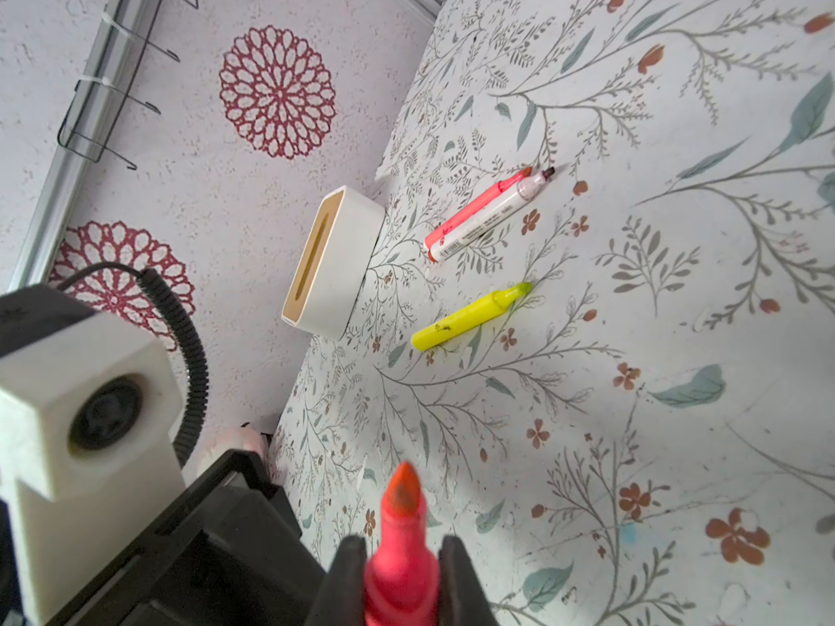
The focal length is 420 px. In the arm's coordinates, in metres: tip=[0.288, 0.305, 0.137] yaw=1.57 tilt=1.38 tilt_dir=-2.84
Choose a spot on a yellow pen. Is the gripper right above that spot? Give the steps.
Yellow pen: pixel (491, 306)
Going straight down, the gripper lands at: (688, 614)
Gap right in the picture: about -0.041 m
Gap up in the picture: about 0.166 m
Picture right, in the arm's axes = (cos(yaw), sin(yaw)) = (cos(1.57), sin(1.57)) = (0.001, 1.000)
Picture up, in the arm's axes = (-sin(yaw), cos(yaw)) = (-1.000, 0.001)
Move = gap right * picture right + gap up * picture up = -0.041 * (0.001, 1.000) + 0.166 * (-1.000, 0.001) = (-0.166, -0.041) m
Goal = tip + move = (0.288, 0.305) + (-0.166, -0.041) = (0.122, 0.264) m
Length of the move = sqrt((-0.166)^2 + (-0.041)^2) = 0.171 m
Lined up (within 0.02 m)? 0.171 >= 0.02, so no
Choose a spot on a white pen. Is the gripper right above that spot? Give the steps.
White pen: pixel (525, 190)
Going straight down, the gripper lands at: (688, 614)
Gap right in the picture: about 0.009 m (measured in the arm's xy plane; from this camera angle, the point appears left of the landing spot)
Gap up in the picture: about 0.226 m
Picture right, in the arm's axes = (cos(yaw), sin(yaw)) = (cos(1.57), sin(1.57)) = (0.001, 1.000)
Picture up, in the arm's axes = (-sin(yaw), cos(yaw)) = (-1.000, 0.001)
Move = gap right * picture right + gap up * picture up = 0.009 * (0.001, 1.000) + 0.226 * (-1.000, 0.001) = (-0.226, 0.009) m
Goal = tip + move = (0.288, 0.305) + (-0.226, 0.009) = (0.062, 0.314) m
Length of the move = sqrt((-0.226)^2 + 0.009^2) = 0.226 m
Lined up (within 0.02 m)? 0.226 >= 0.02, so no
